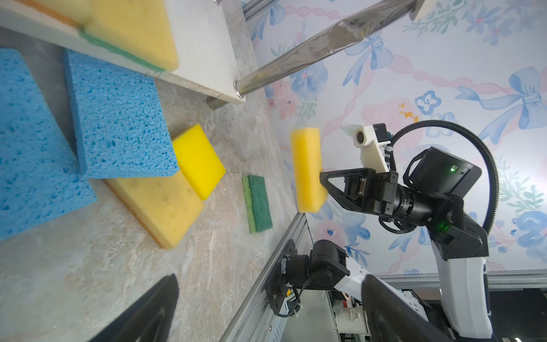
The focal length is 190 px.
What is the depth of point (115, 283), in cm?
17.9
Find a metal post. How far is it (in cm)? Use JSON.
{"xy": [367, 22], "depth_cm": 25.8}
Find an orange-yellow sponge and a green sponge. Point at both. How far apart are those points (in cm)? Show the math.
Orange-yellow sponge: pixel (304, 138), depth ~ 26.8 cm
Green sponge: pixel (257, 204), depth ~ 40.8 cm
Difference in the image plane ~ 13.0 cm
Depth difference = 40.8 - 26.8 = 14.0 cm
Distance = sqrt(difference in the image plane**2 + depth difference**2) = sqrt(13.0**2 + 14.0**2) = 19.1 cm
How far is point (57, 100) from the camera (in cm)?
17.1
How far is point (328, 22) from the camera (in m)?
0.64
